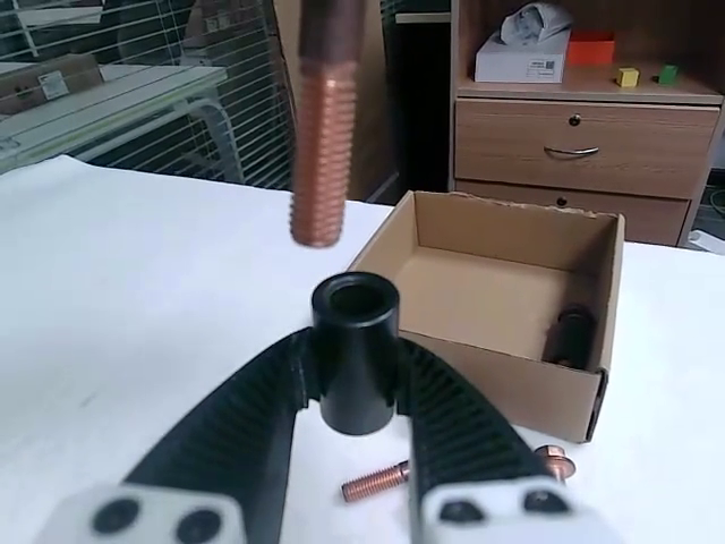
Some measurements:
What's the black sleeve's width, in mm?
It measures about 21 millimetres.
longest dimension the black sleeve
Use mm.
I'd guess 42 millimetres.
Give me the range from the camera to the cardboard box. Use mm.
Looks like 358 millimetres.
